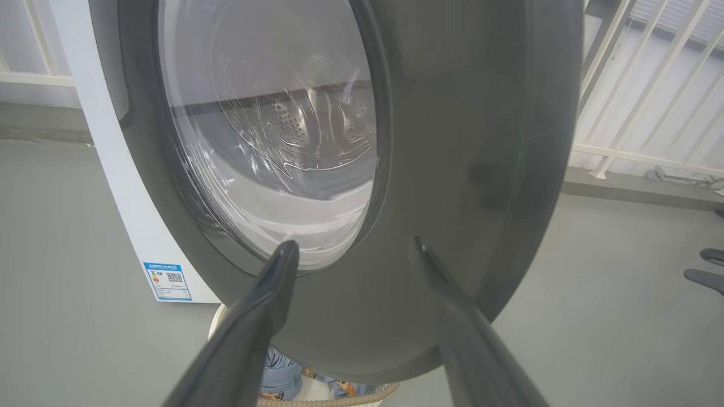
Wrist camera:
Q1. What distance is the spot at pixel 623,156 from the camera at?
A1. approximately 1257 mm

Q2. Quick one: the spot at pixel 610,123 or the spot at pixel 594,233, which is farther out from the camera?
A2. the spot at pixel 610,123

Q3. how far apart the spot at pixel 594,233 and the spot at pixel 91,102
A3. approximately 1435 mm

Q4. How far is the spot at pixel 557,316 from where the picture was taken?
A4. approximately 685 mm

